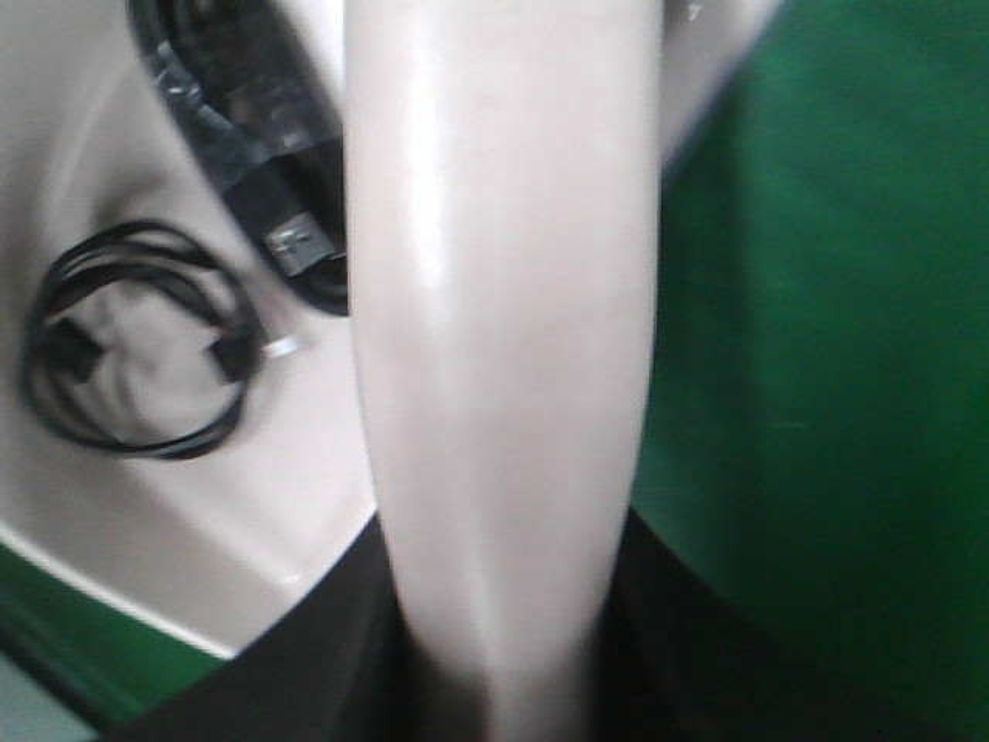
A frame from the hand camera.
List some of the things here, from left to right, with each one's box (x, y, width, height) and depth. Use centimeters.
1. coiled black cable: [20, 220, 244, 241]; 21.8 cm
2. black electronic device: [128, 0, 220, 315]; 20.7 cm

